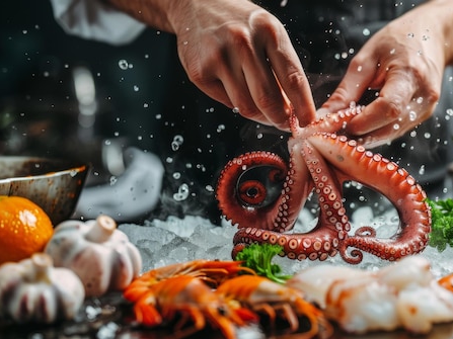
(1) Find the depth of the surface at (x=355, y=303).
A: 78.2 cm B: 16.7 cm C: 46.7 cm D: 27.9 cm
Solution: A: 78.2 cm
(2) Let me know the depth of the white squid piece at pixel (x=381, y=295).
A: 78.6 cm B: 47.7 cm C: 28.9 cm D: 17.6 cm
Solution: A: 78.6 cm
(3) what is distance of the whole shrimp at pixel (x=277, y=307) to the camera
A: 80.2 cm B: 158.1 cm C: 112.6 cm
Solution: A: 80.2 cm
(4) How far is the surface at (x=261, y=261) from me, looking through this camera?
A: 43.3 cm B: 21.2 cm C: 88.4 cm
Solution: C: 88.4 cm
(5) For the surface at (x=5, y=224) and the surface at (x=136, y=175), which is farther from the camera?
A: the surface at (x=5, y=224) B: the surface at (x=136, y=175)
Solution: B: the surface at (x=136, y=175)
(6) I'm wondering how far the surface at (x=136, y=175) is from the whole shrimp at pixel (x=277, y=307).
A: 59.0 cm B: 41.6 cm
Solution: A: 59.0 cm
